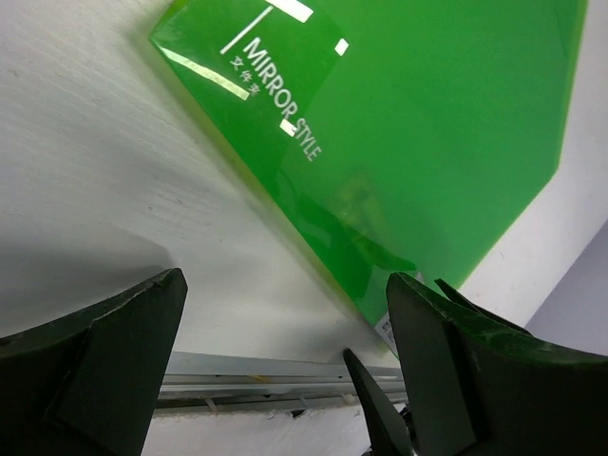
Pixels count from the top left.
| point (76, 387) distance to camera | 3 inches |
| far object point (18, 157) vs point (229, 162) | point (229, 162) |
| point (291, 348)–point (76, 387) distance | 7 inches |
